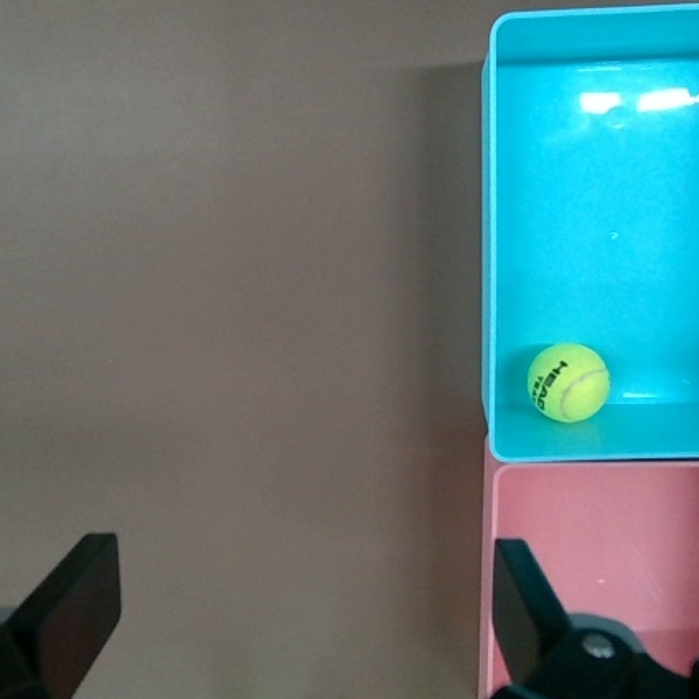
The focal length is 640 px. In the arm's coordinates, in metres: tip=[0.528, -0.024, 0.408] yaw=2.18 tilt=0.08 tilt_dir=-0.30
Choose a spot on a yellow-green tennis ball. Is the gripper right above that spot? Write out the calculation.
Yellow-green tennis ball: at (567, 371)
Going straight down, the gripper lands at: (365, 312)
Error right in the picture ≈ 0.168 m
Error up in the picture ≈ -0.041 m
Picture right, in the arm's axes = (cos(yaw), sin(yaw)) = (cos(2.18), sin(2.18)) = (-0.572, 0.820)
Picture up, in the arm's axes = (-sin(yaw), cos(yaw)) = (-0.820, -0.572)
Move = error right · picture right + error up · picture up = 0.168 · (-0.572, 0.820) + (-0.041) · (-0.820, -0.572) = (-0.062, 0.161) m
New position = tip + move = (0.528, -0.024) + (-0.062, 0.161) = (0.466, 0.137) m
Length of the move = √((-0.062)² + 0.161²) = 0.173 m
Lined up (within 0.02 m)? 0.173 ≥ 0.02, so no
